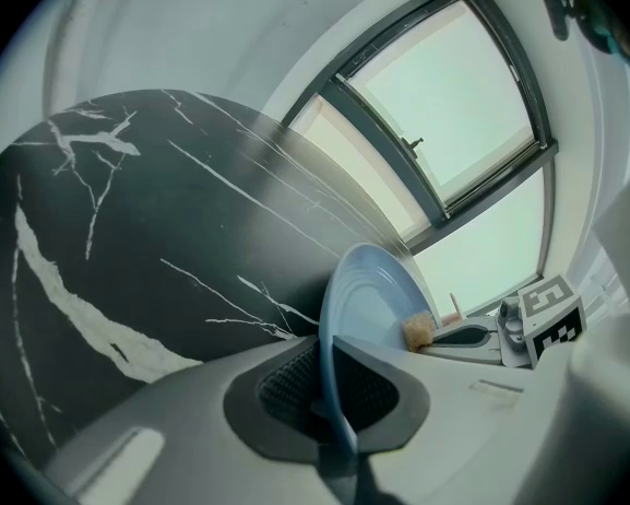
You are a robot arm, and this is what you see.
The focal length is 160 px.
Depth estimate for the sponge at pixel (418, 331), please. Roughly is fine.
17 centimetres

Depth estimate for pixel (192, 305), please. Roughly is fine.
8 centimetres

Depth estimate for pixel (288, 195), please. Roughly is fine.
20 centimetres

